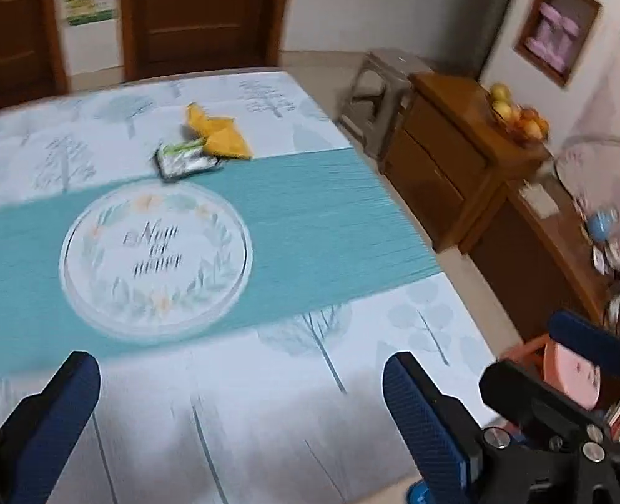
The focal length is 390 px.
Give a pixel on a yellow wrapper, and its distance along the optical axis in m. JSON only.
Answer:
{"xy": [221, 133], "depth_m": 0.459}

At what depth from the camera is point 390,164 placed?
1.571m

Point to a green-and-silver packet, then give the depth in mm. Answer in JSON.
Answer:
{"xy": [186, 158], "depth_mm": 442}

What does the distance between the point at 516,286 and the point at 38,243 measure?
1403 mm

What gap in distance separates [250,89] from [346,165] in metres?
0.228

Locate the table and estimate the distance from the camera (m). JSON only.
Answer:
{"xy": [302, 430], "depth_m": 0.297}

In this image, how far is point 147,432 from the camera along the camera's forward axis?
0.263 m

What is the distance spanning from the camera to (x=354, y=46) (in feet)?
7.424

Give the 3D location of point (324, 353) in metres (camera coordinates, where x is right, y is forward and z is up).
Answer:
(0.015, 0.345, -0.093)

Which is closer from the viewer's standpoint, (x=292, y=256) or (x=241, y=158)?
(x=292, y=256)

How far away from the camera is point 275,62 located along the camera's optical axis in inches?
81.90

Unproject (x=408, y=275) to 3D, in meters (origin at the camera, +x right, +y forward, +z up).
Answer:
(0.113, 0.426, -0.026)

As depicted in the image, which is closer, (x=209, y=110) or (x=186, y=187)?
(x=186, y=187)

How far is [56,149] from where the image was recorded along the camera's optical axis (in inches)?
16.77

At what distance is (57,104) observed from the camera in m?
0.488

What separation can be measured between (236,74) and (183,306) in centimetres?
46.8

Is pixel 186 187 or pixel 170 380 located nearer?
pixel 170 380

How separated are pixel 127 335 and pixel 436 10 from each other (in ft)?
9.399

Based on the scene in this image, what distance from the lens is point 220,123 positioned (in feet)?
1.574

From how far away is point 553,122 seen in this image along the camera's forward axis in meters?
1.223
